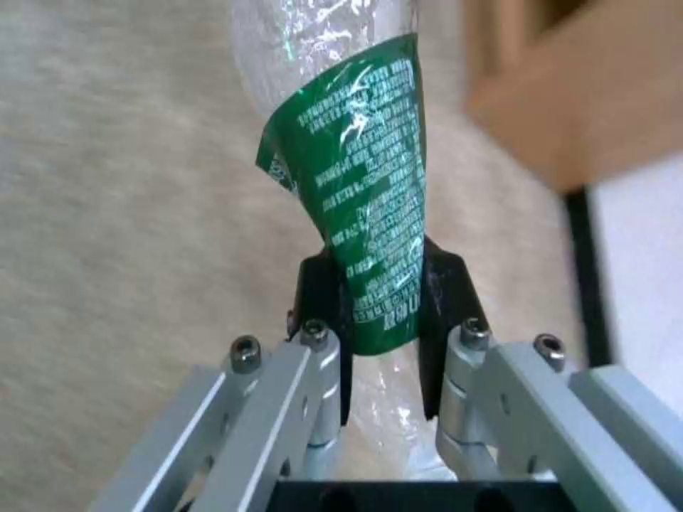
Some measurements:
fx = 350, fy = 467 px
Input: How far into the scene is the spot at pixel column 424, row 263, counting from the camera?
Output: ~11.4 cm
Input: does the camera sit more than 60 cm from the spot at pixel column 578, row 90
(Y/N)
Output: N
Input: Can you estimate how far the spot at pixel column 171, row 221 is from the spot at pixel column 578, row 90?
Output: ~47.6 cm
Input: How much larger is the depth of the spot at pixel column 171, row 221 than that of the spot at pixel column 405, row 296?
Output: ~10.0 cm
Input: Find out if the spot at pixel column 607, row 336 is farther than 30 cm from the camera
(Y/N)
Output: Y
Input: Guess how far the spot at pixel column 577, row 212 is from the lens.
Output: ~61.0 cm
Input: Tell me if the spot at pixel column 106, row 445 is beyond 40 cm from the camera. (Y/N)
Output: N
